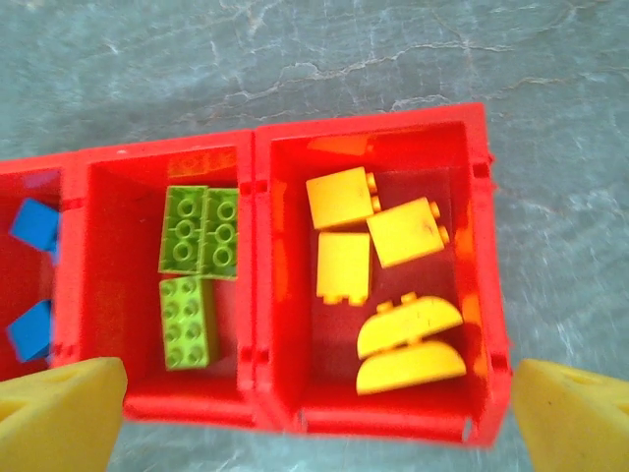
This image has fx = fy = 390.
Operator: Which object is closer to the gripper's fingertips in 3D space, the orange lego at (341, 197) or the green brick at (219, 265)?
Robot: The orange lego
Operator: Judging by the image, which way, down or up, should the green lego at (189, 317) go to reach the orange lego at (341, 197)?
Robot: Up
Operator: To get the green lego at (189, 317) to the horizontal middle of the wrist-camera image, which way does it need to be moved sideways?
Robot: Right
